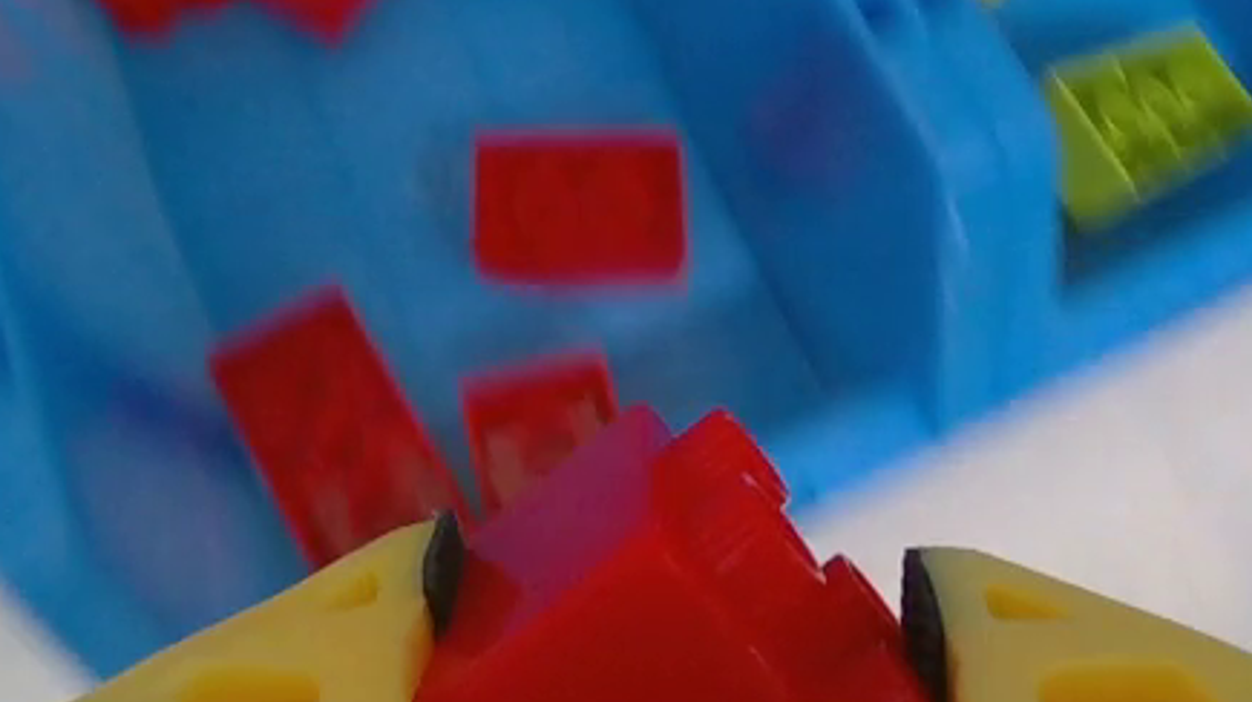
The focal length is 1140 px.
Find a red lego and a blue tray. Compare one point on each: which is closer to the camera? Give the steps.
Red lego: pixel (689, 686), depth ≈ 6.9 cm
Blue tray: pixel (746, 21), depth ≈ 22.4 cm
Comparison: 6.9 < 22.4
Answer: red lego
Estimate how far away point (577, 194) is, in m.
0.259
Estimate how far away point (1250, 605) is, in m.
0.263
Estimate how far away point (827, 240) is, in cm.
22.8
